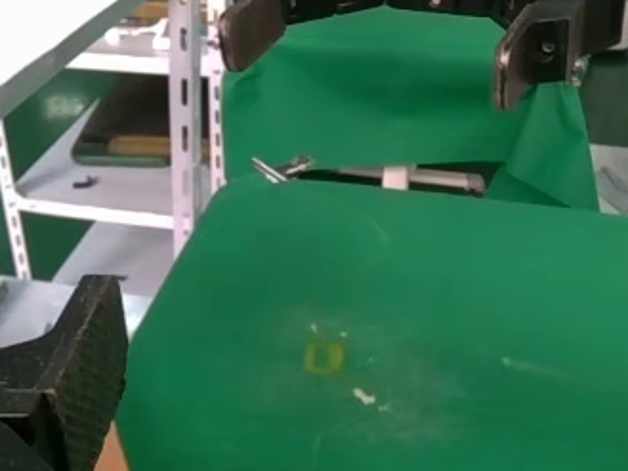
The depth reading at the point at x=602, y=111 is 10ft.
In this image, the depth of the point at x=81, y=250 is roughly 6ft.
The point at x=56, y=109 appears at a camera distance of 9ft.
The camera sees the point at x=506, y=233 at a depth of 3ft.
